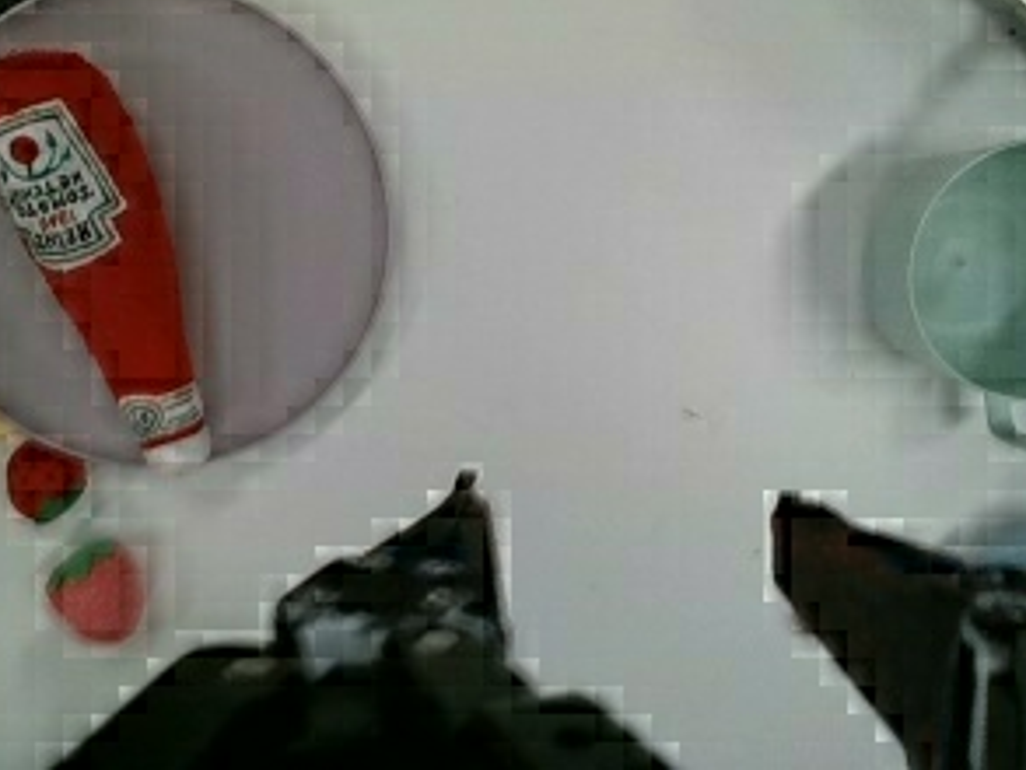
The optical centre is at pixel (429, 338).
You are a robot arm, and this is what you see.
- position of the red ketchup bottle wrt camera, x right, y down, z forward, units inches?
= (-6.3, -3.3, 18.6)
- Hey, could you tell me where the green mug sits relative to the gripper camera? Give me x, y, z in inches, with the axes defined as x right, y down, z forward.
= (11.9, -2.1, 22.1)
